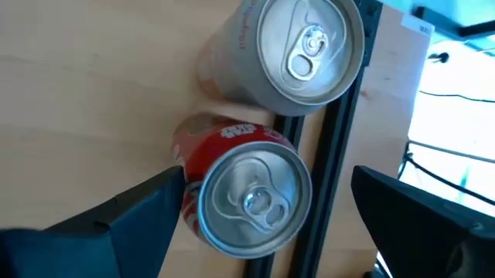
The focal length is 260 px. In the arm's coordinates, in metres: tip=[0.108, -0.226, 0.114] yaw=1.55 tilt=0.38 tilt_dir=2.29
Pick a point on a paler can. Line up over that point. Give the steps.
Paler can: at (305, 47)
Where the gripper would land: (266, 177)
Error right in the image ≈ 0.019 m
Error up in the image ≈ 0.061 m
Image right, in the arm's axes = (cos(yaw), sin(yaw)) = (cos(1.55), sin(1.55)) = (0.021, 1.000)
Image up, in the arm's axes = (-sin(yaw), cos(yaw)) = (-1.000, 0.021)
Move = error right * image right + error up * image up = 0.019 * (0.021, 1.000) + 0.061 * (-1.000, 0.021) = (-0.061, 0.020) m
Goal = tip + move = (0.108, -0.226) + (-0.061, 0.020) = (0.047, -0.206) m
Distance to move = sqrt((-0.061)^2 + 0.020^2) = 0.064 m
Lined up already (within 0.02 m)? 0.064 >= 0.02, so no
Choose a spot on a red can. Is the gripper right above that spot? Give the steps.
Red can: at (249, 198)
Where the gripper would land: (266, 177)
Error right in the image ≈ -0.009 m
Error up in the image ≈ -0.009 m
Image right, in the arm's axes = (cos(yaw), sin(yaw)) = (cos(1.55), sin(1.55)) = (0.021, 1.000)
Image up, in the arm's axes = (-sin(yaw), cos(yaw)) = (-1.000, 0.021)
Move = error right * image right + error up * image up = -0.009 * (0.021, 1.000) + (-0.009) * (-1.000, 0.021) = (0.009, -0.009) m
Goal = tip + move = (0.108, -0.226) + (0.009, -0.009) = (0.117, -0.235) m
Distance to move = sqrt(0.009^2 + (-0.009)^2) = 0.013 m
Lined up (within 0.02 m)? 0.013 < 0.02, so yes
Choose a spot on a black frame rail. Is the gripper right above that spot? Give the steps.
Black frame rail: at (332, 154)
Where the gripper would land: (266, 177)
Error right in the image ≈ 0.113 m
Error up in the image ≈ -0.012 m, after correcting for the viewing angle (in raw pixels, the point is above the landing spot)
Image right, in the arm's axes = (cos(yaw), sin(yaw)) = (cos(1.55), sin(1.55)) = (0.021, 1.000)
Image up, in the arm's axes = (-sin(yaw), cos(yaw)) = (-1.000, 0.021)
Move = error right * image right + error up * image up = 0.113 * (0.021, 1.000) + (-0.012) * (-1.000, 0.021) = (0.014, 0.113) m
Goal = tip + move = (0.108, -0.226) + (0.014, 0.113) = (0.122, -0.113) m
Distance to move = sqrt(0.014^2 + 0.113^2) = 0.114 m
Lined up (within 0.02 m)? 0.114 >= 0.02, so no
